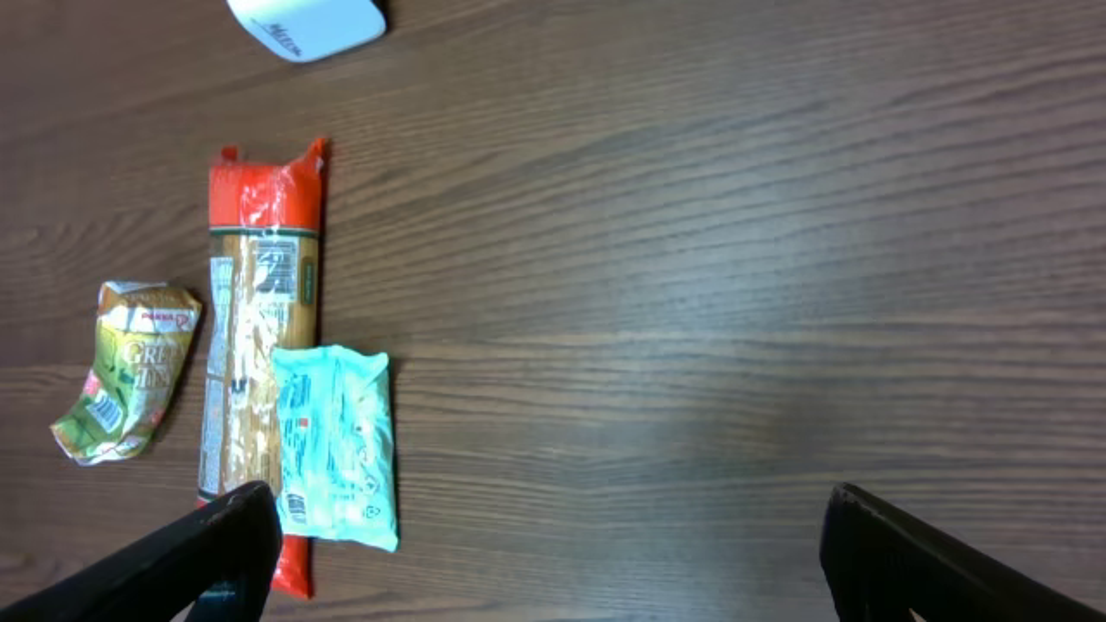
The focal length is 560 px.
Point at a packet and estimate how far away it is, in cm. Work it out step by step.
Location: (147, 313)
Edges: (92, 464), (157, 283)
Size in the image = √((157 − 92)² + (464 − 283)²) = 192 px
True size ≈ 14.1 cm
Distance = focal length × true size ÷ size in the image = 560 × 14.1 ÷ 192 = 41.1 cm
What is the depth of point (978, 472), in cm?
27.5
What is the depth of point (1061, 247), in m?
0.268
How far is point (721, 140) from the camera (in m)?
0.319
